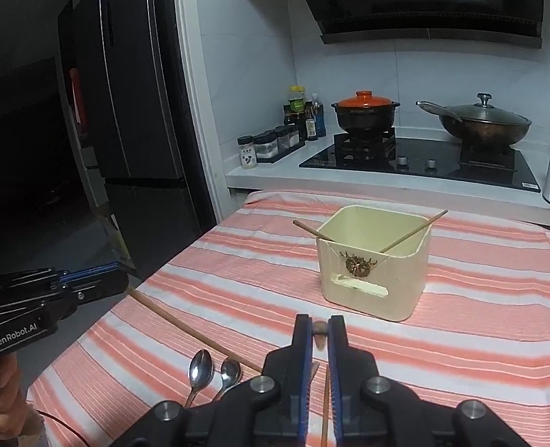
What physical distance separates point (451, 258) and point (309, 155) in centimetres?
71.1

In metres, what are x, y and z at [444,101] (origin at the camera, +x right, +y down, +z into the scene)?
(0.670, -0.512, 1.048)

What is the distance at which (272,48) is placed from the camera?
3.844ft

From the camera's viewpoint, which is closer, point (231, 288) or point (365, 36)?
point (231, 288)

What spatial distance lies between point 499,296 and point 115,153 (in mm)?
1629

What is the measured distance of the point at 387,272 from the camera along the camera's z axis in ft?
1.33

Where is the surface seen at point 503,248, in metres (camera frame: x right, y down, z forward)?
(0.473, 0.048, 0.516)

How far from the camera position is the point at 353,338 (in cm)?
42.6

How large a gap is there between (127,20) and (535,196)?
1.51m

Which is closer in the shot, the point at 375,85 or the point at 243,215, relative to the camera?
the point at 243,215

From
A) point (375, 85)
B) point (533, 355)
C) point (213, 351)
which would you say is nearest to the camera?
point (533, 355)

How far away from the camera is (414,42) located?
1001 millimetres

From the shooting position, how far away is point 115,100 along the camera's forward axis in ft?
3.95

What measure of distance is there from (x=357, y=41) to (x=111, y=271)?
1.32 meters

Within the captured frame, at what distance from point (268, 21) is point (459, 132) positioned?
89.8 centimetres

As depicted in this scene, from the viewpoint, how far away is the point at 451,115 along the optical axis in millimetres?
693

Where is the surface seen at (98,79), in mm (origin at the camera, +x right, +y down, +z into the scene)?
(-884, -703, 1221)

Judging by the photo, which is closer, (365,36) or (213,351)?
(213,351)

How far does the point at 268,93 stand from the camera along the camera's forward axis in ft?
3.96

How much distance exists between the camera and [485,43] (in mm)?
832

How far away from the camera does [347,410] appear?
0.07 m

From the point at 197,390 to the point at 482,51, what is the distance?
136.3 cm

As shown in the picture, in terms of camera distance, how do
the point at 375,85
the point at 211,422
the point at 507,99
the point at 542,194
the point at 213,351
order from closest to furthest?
the point at 211,422 < the point at 213,351 < the point at 542,194 < the point at 507,99 < the point at 375,85
